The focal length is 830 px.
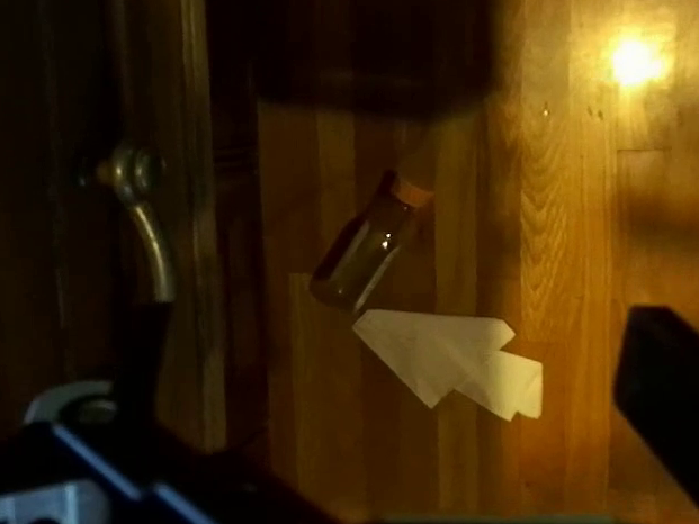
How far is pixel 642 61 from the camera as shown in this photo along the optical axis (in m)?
0.95

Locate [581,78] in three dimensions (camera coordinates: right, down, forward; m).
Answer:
(0.257, -0.208, 0.973)

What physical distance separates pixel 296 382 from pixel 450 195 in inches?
13.66

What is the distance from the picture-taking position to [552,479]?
3.528 ft

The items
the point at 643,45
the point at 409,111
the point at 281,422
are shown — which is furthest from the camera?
the point at 281,422

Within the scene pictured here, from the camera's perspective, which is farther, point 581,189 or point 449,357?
point 449,357

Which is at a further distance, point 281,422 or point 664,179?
point 281,422

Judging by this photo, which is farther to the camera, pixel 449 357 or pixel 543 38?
pixel 449 357

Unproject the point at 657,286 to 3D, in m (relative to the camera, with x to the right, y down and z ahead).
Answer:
(0.343, 0.027, 0.990)

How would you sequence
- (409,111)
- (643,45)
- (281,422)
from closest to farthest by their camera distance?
(643,45) < (409,111) < (281,422)

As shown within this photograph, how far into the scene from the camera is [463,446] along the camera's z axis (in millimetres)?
1106

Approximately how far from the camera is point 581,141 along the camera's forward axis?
3.236 ft

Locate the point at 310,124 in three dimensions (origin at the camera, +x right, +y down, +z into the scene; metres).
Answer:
(-0.054, -0.183, 1.094)

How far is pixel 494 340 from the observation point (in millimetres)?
1065

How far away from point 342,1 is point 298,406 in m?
0.56

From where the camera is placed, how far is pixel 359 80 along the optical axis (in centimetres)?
106.0

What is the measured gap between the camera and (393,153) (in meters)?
1.06

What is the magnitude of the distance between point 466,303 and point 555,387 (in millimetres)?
145

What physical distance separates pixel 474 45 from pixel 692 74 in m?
0.23

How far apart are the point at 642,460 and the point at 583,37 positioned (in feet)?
1.63

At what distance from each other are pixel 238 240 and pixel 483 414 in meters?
0.39

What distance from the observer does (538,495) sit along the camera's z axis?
1085 millimetres

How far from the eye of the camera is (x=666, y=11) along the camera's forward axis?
3.061 ft
